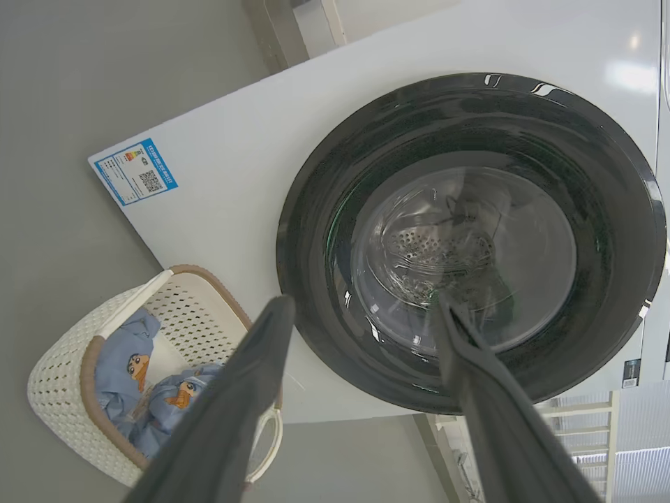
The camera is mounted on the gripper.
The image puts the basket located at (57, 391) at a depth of 352 mm.
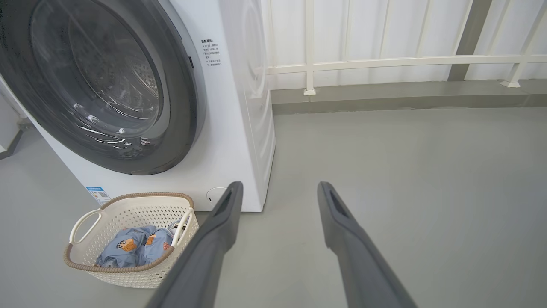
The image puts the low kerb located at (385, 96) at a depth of 1103 mm.
